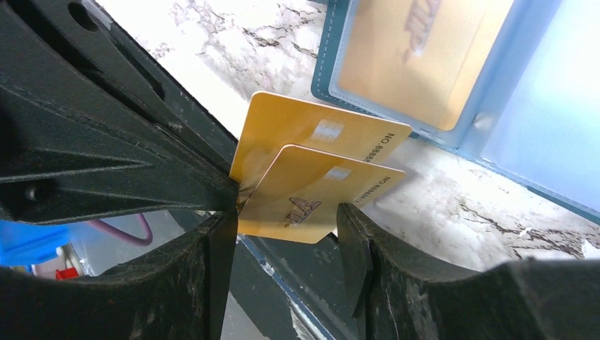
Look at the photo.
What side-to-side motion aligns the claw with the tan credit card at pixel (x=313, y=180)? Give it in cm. 1.1 cm to the right
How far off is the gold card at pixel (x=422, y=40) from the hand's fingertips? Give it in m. 0.092 m
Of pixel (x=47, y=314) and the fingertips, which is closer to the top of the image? the fingertips
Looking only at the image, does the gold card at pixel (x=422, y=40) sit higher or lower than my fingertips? higher
